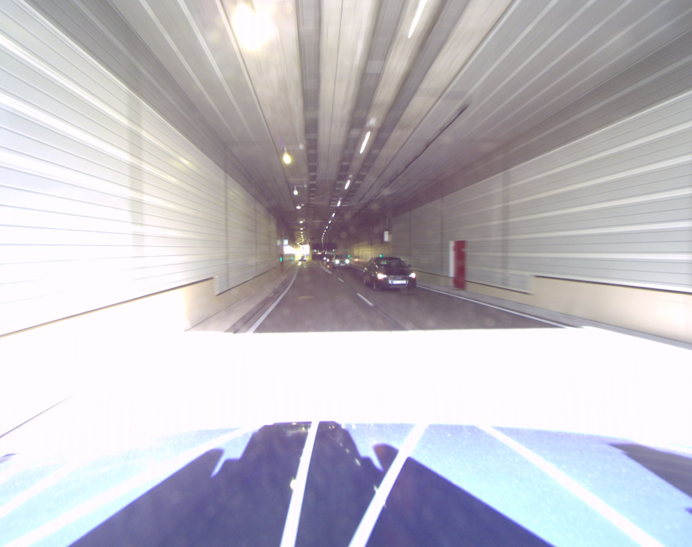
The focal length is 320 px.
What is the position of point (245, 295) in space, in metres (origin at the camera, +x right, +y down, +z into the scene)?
(-3.90, 0.82, 12.01)

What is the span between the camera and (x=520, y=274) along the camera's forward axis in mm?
9484

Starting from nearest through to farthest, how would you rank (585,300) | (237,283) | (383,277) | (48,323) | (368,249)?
(48,323)
(585,300)
(237,283)
(383,277)
(368,249)

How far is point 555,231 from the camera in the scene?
26.5 ft

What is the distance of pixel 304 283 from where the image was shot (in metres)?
18.6

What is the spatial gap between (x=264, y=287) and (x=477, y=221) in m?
10.5

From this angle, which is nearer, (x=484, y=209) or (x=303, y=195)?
(x=484, y=209)

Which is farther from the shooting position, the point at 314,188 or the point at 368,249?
the point at 368,249

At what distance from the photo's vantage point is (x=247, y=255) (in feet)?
40.8

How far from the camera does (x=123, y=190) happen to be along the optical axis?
423 cm

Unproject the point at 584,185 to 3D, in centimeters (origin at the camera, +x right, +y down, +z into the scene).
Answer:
(500, -188, 723)

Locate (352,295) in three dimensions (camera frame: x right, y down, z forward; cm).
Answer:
(21, 90, 1330)

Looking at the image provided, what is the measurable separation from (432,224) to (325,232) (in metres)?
32.6

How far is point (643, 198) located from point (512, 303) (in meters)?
4.47

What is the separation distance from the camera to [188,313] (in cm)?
659

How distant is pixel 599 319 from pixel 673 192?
2.64m

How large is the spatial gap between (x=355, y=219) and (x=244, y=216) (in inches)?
774

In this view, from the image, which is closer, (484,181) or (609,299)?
(609,299)

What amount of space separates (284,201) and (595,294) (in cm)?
1556

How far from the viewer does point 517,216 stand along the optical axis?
955cm

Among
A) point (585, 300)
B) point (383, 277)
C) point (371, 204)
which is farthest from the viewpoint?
point (371, 204)

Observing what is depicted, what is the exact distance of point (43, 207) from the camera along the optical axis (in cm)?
292

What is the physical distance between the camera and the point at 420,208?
18087 millimetres
